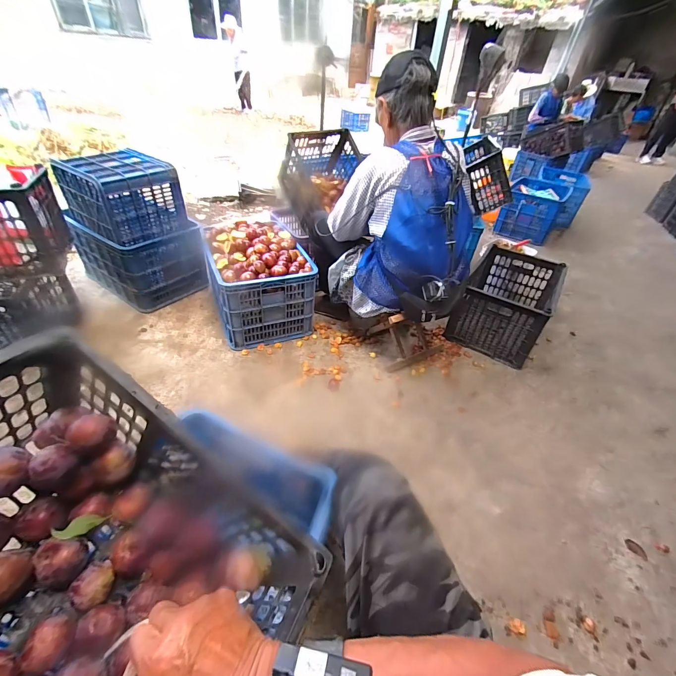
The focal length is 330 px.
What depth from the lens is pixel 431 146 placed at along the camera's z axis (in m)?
0.97

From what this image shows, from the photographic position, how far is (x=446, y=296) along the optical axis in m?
1.07

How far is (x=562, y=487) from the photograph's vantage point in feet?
3.26

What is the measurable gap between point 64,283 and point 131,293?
0.25 m

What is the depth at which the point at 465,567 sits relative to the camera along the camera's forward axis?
812mm

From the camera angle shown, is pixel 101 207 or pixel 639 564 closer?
pixel 639 564

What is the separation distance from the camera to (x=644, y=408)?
1276mm

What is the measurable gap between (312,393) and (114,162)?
130.4 centimetres

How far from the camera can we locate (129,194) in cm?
136.9

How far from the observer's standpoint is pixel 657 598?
79.2 cm

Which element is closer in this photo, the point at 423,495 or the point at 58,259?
the point at 423,495

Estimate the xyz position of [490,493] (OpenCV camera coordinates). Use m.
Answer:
(0.463, 0.473, 1.004)

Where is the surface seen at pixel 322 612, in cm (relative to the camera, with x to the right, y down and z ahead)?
(-3.4, 59.8, 71.9)

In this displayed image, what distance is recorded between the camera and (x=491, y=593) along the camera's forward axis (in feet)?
2.55

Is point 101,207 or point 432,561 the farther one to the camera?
point 101,207

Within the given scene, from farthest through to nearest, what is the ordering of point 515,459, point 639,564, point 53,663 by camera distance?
point 515,459 > point 639,564 > point 53,663

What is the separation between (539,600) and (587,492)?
1.223ft

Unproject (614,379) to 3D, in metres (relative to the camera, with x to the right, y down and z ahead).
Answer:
(1.134, 0.172, 1.355)

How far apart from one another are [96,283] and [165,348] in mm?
597

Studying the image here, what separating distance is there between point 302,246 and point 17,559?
1.28 metres

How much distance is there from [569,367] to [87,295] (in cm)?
217.3

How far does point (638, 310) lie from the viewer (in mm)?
1822

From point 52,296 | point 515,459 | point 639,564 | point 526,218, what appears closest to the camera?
point 639,564
